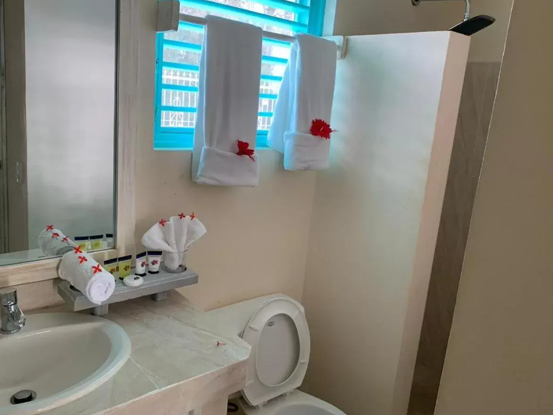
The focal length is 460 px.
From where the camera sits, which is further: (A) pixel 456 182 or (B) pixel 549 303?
(A) pixel 456 182

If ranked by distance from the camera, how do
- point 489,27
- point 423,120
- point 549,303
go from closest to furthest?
point 549,303
point 423,120
point 489,27

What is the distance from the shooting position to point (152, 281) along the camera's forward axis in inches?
54.6

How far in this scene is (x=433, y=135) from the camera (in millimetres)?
1613

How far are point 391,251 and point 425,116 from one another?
528mm

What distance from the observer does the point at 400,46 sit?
5.53 ft

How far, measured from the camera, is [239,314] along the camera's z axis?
177 centimetres

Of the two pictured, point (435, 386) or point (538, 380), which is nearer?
point (538, 380)

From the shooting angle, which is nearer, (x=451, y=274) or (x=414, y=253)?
(x=414, y=253)

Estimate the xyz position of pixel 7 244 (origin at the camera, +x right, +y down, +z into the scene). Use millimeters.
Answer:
(-742, 101, 1260)

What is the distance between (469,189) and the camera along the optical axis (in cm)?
241

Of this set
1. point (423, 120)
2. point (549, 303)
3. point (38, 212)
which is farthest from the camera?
point (423, 120)

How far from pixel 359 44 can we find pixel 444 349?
5.55ft

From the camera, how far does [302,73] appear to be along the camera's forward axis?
5.51 feet

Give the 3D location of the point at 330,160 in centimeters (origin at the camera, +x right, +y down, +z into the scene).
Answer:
(23, -20, 199)

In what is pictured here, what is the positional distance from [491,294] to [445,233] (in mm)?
2029

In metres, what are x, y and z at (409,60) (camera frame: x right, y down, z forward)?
(0.48, -0.53, 1.66)

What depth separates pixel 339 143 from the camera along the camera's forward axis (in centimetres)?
195

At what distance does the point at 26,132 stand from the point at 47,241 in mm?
319

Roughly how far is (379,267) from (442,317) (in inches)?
36.5

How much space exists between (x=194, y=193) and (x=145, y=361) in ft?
2.18

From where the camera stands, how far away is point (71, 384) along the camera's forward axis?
1163mm

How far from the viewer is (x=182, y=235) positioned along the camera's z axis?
1466 millimetres
